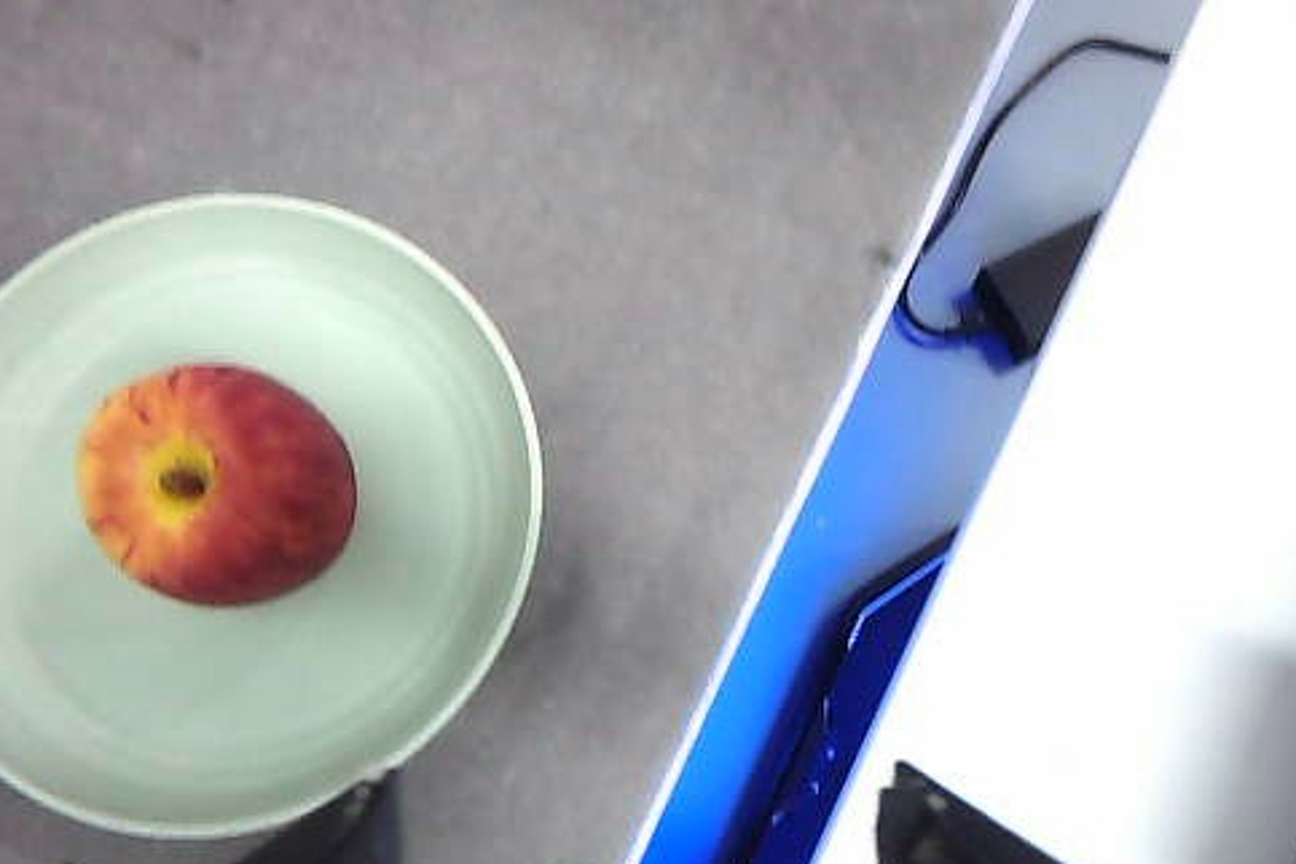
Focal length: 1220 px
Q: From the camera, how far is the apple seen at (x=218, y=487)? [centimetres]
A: 32.9 centimetres
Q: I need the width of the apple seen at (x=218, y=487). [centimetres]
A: 7.6 centimetres
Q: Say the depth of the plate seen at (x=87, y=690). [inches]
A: 14.9 inches
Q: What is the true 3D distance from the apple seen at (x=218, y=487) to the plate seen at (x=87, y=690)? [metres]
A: 0.097 metres
